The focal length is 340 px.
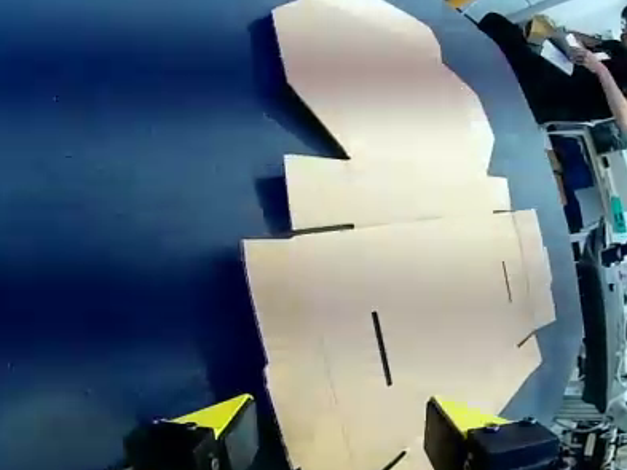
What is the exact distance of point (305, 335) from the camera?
14.5 cm

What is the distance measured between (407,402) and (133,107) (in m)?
0.21

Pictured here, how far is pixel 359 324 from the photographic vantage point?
0.549ft

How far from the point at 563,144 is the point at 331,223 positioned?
4439mm

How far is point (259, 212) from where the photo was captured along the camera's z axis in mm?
151

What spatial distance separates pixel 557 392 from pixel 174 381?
1.714 feet

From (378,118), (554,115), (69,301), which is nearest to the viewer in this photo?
(69,301)

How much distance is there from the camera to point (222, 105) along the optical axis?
15.2 cm

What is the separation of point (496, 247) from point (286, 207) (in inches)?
8.96

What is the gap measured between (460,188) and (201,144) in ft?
0.69

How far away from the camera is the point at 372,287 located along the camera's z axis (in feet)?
0.58

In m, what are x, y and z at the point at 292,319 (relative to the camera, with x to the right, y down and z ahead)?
(-0.009, 0.036, 0.142)

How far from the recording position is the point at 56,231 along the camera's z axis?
9.8cm

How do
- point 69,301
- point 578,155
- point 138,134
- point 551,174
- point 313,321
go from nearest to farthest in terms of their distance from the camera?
1. point 69,301
2. point 138,134
3. point 313,321
4. point 551,174
5. point 578,155

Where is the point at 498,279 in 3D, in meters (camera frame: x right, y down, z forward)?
(0.172, 0.038, 0.278)

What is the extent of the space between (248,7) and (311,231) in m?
0.15

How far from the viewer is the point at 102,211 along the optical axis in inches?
4.36

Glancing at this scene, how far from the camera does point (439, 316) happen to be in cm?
21.0

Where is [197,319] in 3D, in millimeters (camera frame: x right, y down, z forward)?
(-46, 32, 123)

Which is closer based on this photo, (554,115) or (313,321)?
(313,321)

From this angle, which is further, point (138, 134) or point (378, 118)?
point (378, 118)

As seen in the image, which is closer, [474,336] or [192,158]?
[192,158]

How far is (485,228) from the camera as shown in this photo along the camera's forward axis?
280mm
